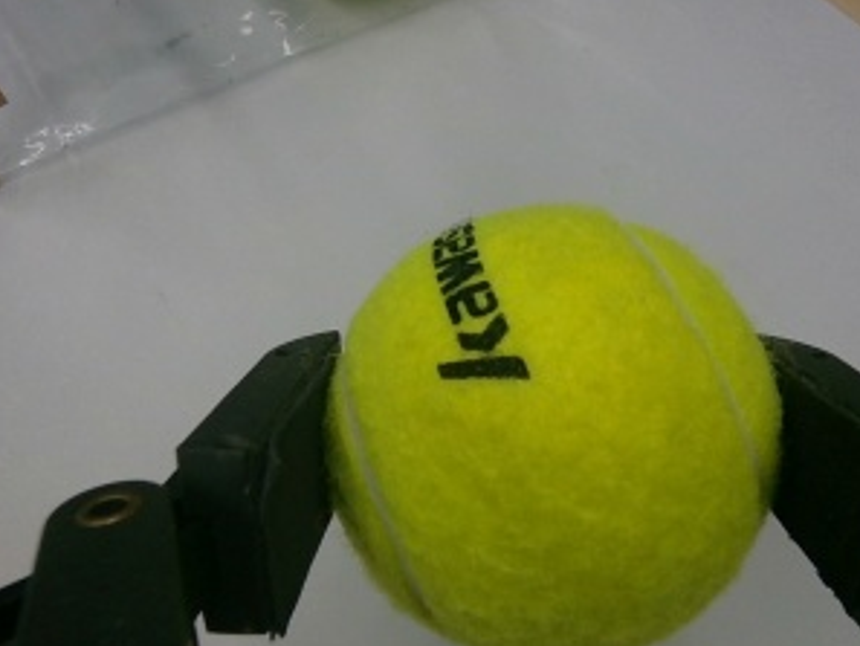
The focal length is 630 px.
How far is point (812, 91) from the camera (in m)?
0.252
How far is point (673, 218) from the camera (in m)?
0.223
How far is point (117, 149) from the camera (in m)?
0.231
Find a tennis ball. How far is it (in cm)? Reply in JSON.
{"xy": [554, 418], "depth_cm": 6.8}
